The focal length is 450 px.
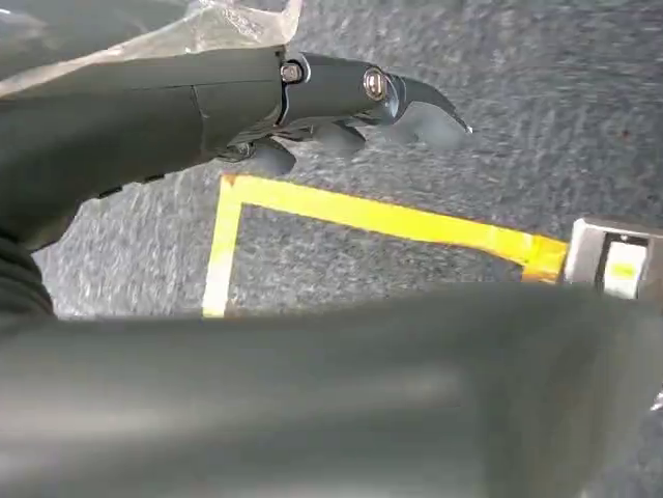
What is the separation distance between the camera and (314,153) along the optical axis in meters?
0.658

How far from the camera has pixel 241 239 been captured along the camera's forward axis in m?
0.723

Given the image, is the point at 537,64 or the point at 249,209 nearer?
the point at 537,64

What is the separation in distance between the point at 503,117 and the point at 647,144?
0.163 meters

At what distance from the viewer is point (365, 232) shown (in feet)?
2.102

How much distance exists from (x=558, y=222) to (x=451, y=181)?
0.142 metres

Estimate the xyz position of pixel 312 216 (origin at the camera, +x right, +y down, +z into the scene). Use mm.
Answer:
(-29, -49, 670)

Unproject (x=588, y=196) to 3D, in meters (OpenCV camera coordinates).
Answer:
(0.310, -0.063, 0.527)

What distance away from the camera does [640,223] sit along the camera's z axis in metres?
0.511

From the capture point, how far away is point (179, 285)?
78.8cm

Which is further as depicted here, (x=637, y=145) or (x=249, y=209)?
(x=249, y=209)

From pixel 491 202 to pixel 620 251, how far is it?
0.158 m

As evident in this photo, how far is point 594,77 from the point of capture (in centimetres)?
51.4

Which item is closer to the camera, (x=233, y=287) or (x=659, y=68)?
(x=659, y=68)

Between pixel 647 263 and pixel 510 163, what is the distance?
197 mm

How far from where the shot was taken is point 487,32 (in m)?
0.551

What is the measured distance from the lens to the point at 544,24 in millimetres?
527

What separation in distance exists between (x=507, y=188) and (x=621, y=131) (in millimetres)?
140

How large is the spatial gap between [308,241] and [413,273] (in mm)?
168

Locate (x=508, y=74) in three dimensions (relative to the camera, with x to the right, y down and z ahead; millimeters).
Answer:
(220, -217, 547)

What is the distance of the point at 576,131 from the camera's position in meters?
0.525
